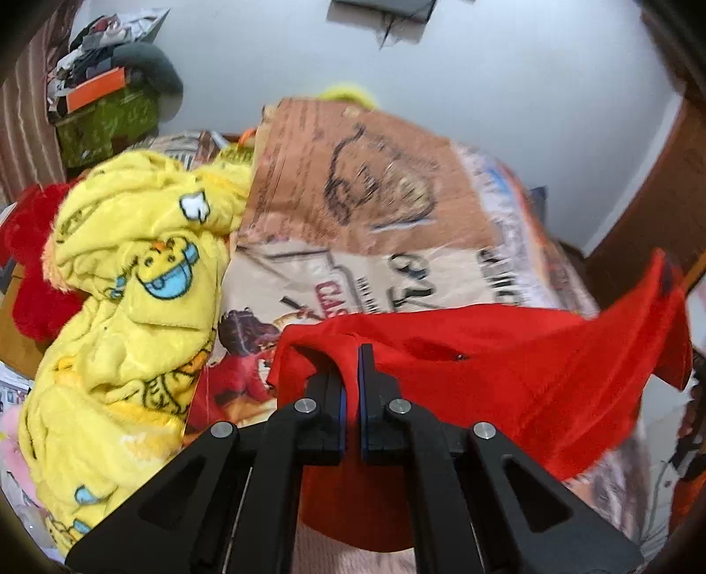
Prompt: what is distance between the surface at <520, 103> and the surface at <288, 295>
Give it in m. Leave out the unit.
Response: 1.473

Prompt: what is distance between the surface at <223, 213> and the surface at <538, 158>
Give it in m. Leave out the unit.
Response: 1.665

Prompt: what is distance between the surface at <407, 143> and the surface at <413, 128>
Give it in m. Leave out the unit.
Response: 0.077

Prompt: Is the distance from the camera to the surface at <413, 128> greater than the distance to the surface at <520, 103>? True or false?
Response: False

Prompt: camera distance: the surface at <538, 158> less than the surface at <407, 143>? True or false?
Response: False

